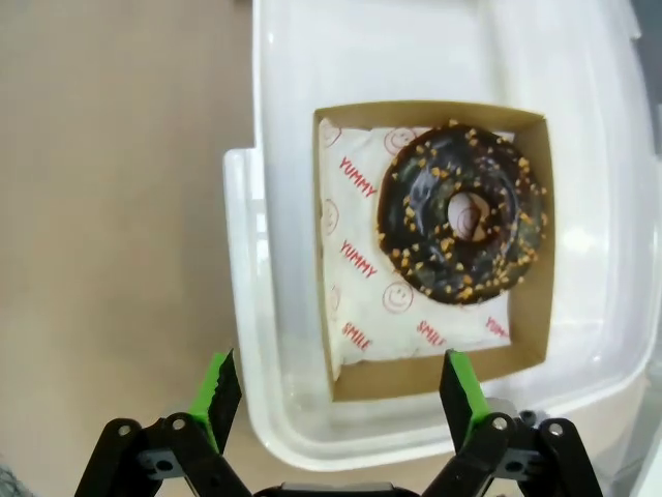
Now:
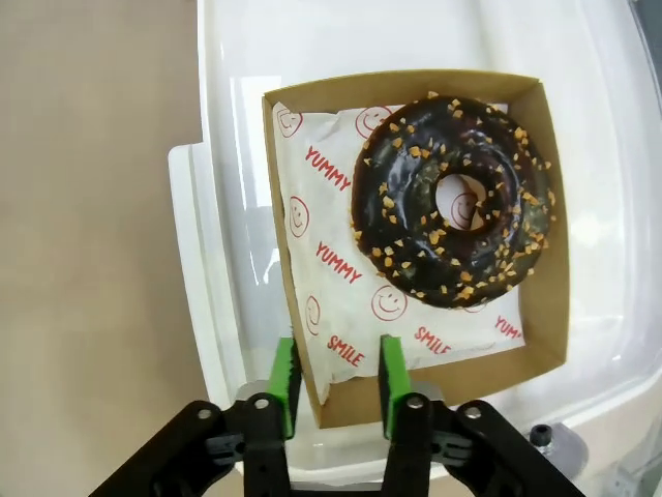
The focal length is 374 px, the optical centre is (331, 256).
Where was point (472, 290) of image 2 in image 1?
[471, 291]
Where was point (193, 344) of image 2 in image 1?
[228, 320]
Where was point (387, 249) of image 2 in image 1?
[405, 250]
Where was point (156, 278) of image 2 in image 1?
[199, 260]
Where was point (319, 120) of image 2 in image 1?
[354, 135]
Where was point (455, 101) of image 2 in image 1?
[472, 131]
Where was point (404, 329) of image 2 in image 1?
[409, 321]
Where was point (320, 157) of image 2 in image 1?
[351, 167]
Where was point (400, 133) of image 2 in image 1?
[424, 154]
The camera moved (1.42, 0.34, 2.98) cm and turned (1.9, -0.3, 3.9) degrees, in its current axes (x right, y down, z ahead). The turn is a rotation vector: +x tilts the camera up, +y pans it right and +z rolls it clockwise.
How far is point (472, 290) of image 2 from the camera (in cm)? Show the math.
Match in image 1: (471, 291)
Lens distortion: too large to triangulate
Depth by eye: about 14.3 cm
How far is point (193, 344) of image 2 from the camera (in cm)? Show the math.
Match in image 1: (228, 320)
Lens distortion: too large to triangulate
Depth by eye: about 17.8 cm
